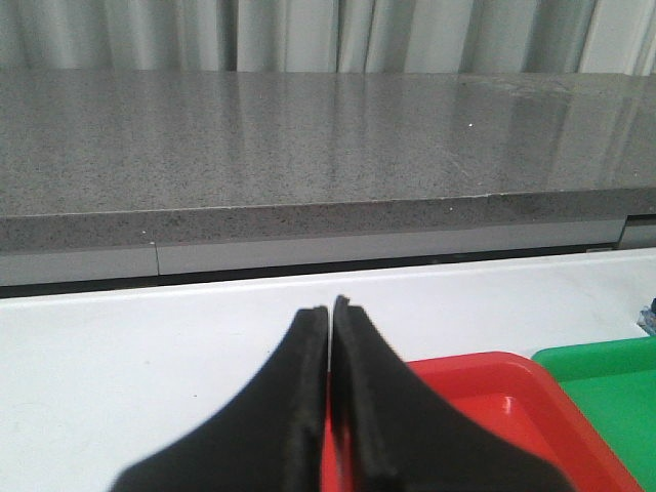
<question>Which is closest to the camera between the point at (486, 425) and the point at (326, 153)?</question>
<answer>Between the point at (486, 425) and the point at (326, 153), the one closer to the camera is the point at (486, 425).</answer>
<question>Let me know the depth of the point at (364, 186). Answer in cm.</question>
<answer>The point at (364, 186) lies at roughly 59.9 centimetres from the camera.</answer>
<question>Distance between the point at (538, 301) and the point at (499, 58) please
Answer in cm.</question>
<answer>As the crow flies, the point at (538, 301) to the point at (499, 58) is 73.4 centimetres.</answer>
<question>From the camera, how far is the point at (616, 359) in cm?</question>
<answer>In this image, the depth of the point at (616, 359) is roughly 47.2 centimetres.</answer>
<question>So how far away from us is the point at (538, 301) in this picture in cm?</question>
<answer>In camera coordinates, the point at (538, 301) has a depth of 57.2 centimetres.</answer>
